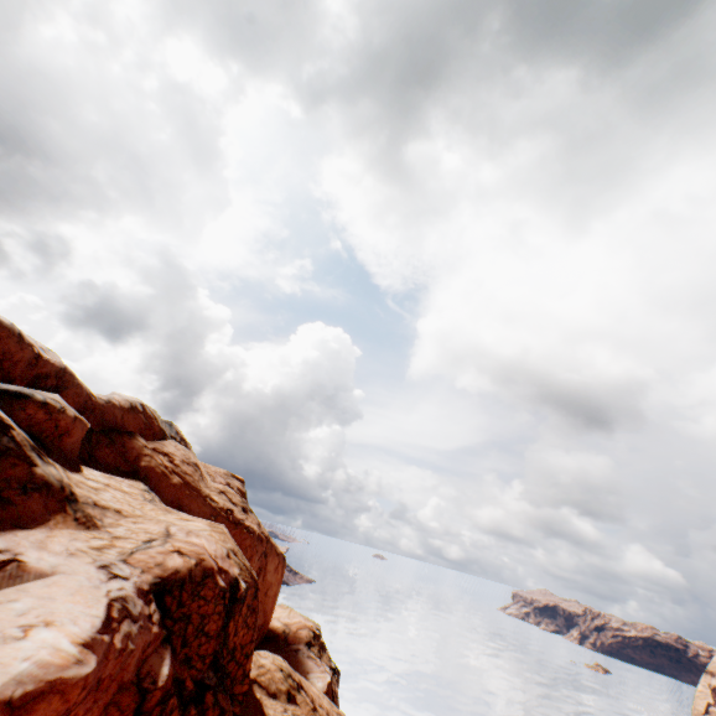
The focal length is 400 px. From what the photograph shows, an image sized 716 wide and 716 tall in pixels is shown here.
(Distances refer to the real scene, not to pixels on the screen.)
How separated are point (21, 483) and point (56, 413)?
556 centimetres

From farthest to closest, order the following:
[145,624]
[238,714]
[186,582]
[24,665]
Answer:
[238,714]
[186,582]
[145,624]
[24,665]

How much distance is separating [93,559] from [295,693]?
54.2 ft

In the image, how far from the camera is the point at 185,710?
540 inches

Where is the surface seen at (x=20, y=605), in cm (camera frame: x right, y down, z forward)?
(-1010, 741, 1190)

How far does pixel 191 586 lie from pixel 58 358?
28.5 metres

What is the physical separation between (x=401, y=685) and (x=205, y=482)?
2856 inches

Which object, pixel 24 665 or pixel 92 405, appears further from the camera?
pixel 92 405

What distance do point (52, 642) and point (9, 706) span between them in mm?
1639

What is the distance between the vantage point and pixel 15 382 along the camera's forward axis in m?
21.6

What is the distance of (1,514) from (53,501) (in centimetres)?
208

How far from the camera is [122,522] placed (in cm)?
1871

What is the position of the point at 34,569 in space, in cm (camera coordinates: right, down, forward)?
(-1086, 710, 1332)

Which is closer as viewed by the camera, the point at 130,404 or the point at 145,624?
the point at 145,624

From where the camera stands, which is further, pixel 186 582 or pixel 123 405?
pixel 123 405

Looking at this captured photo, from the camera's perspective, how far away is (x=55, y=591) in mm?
12739

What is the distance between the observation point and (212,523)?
23.3m

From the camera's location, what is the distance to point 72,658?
10.6 meters

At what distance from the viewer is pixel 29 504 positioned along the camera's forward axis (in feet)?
51.8

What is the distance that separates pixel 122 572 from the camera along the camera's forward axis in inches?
592

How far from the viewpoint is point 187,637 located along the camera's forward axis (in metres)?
15.1

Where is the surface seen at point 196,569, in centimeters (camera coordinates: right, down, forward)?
(-693, 906, 1703)

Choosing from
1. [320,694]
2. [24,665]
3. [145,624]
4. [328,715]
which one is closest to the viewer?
[24,665]
